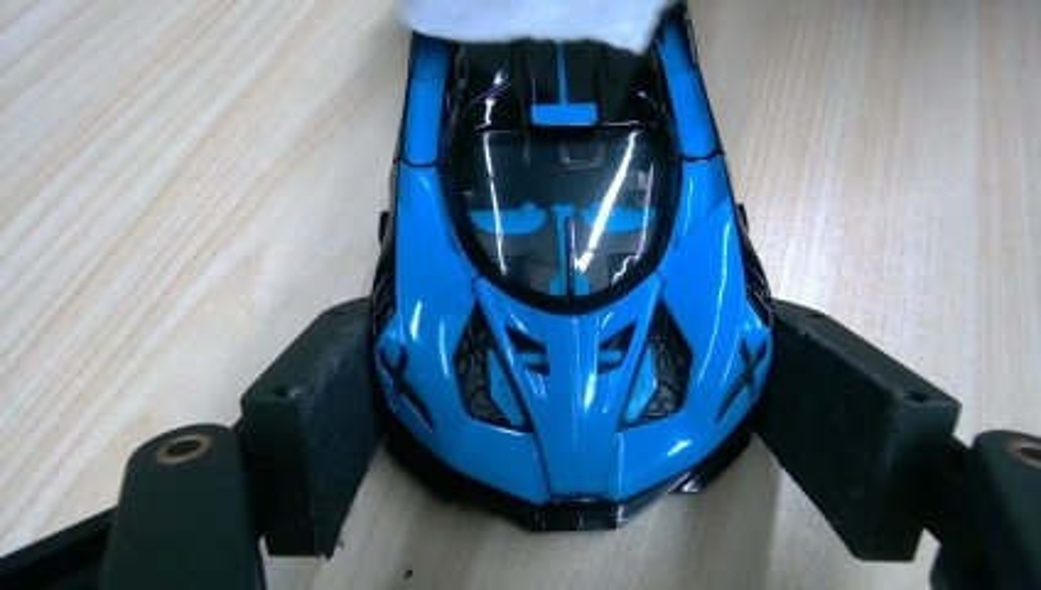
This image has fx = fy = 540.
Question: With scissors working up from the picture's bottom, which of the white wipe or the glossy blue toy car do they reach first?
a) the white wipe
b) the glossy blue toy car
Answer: b

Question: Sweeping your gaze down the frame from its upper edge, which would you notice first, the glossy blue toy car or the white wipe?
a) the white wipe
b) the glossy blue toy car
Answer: a

